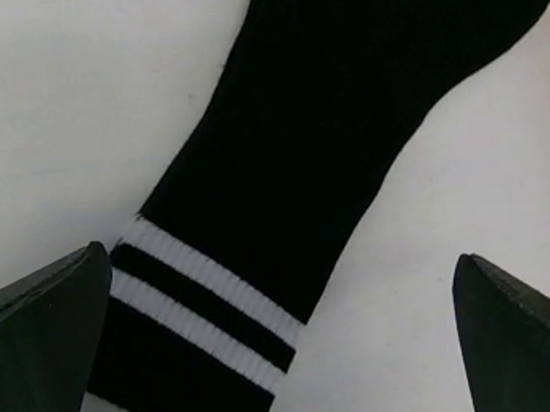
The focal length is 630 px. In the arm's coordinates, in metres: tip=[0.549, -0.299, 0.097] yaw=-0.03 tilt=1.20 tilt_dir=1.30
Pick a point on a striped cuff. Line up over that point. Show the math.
Striped cuff: pixel (195, 356)
Where the gripper would land: (181, 288)
Error right in the picture ≈ 0.007 m
Error up in the picture ≈ -0.022 m
Picture right, in the arm's axes = (cos(yaw), sin(yaw)) = (cos(-0.03), sin(-0.03)) = (1.000, -0.030)
Picture up, in the arm's axes = (-sin(yaw), cos(yaw)) = (0.030, 1.000)
Move = error right × picture right + error up × picture up = 0.007 × (1.000, -0.030) + (-0.022) × (0.030, 1.000) = (0.006, -0.022) m
Goal = tip + move = (0.549, -0.299) + (0.006, -0.022) = (0.555, -0.321) m
Length of the move = √(0.006² + (-0.022)²) = 0.023 m
Already lined up (within 0.02 m)? 0.023 ≥ 0.02, so no
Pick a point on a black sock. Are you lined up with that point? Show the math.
Black sock: pixel (362, 29)
Where the gripper would land: (181, 288)
Error right in the picture ≈ 0.070 m
Error up in the picture ≈ 0.111 m
Picture right, in the arm's axes = (cos(yaw), sin(yaw)) = (cos(-0.03), sin(-0.03)) = (1.000, -0.030)
Picture up, in the arm's axes = (-sin(yaw), cos(yaw)) = (0.030, 1.000)
Move = error right × picture right + error up × picture up = 0.070 × (1.000, -0.030) + 0.111 × (0.030, 1.000) = (0.073, 0.109) m
Goal = tip + move = (0.549, -0.299) + (0.073, 0.109) = (0.622, -0.190) m
Length of the move = √(0.073² + 0.109²) = 0.131 m
Lined up (within 0.02 m)? 0.131 ≥ 0.02, so no
